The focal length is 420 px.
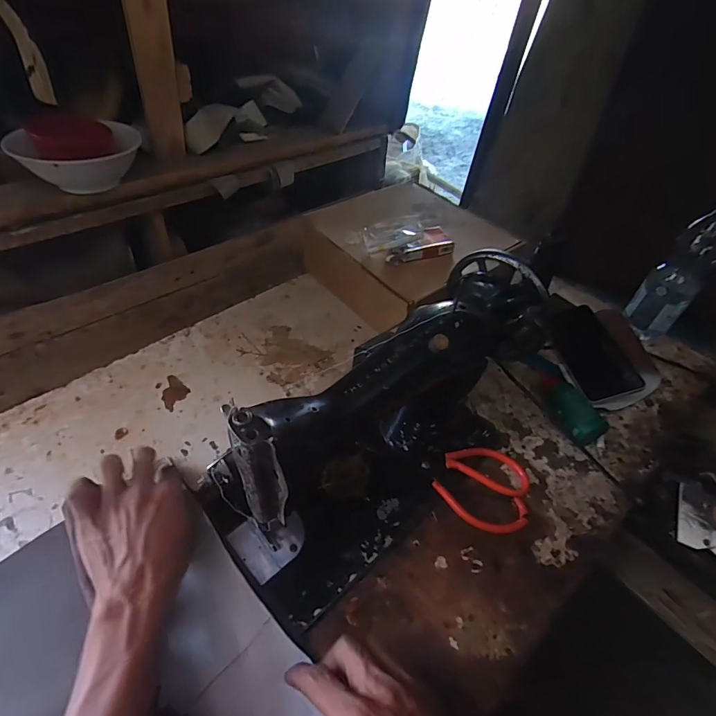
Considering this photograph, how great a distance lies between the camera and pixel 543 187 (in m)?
0.804

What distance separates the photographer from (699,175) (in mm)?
525

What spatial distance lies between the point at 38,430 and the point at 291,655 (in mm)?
391

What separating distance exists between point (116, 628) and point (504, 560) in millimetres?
352

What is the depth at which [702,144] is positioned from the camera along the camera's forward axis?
0.514m

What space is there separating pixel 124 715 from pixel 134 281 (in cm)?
57.0

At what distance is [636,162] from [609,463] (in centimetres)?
44.7

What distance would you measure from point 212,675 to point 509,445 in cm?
39.2

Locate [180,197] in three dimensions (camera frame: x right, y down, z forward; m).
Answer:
(-0.275, -0.250, 0.646)

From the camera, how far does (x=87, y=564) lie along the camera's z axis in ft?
1.145

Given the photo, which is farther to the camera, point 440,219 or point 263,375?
point 440,219

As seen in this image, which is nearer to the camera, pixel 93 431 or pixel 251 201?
pixel 93 431

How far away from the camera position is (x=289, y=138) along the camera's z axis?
29.91 inches

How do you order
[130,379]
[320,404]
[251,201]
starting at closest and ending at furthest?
[320,404]
[130,379]
[251,201]

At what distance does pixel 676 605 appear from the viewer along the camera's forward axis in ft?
1.693

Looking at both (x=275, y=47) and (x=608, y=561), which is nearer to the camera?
(x=608, y=561)

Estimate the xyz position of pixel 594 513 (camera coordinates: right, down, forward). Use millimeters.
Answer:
(267, 176, 471)

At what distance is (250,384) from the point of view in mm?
563

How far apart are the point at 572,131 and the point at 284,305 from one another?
586 mm

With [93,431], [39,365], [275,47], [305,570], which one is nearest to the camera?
[305,570]

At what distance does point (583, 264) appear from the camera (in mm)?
743

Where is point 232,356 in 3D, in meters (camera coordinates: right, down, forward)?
(-0.179, -0.002, 0.593)

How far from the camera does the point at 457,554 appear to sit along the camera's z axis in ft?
1.412
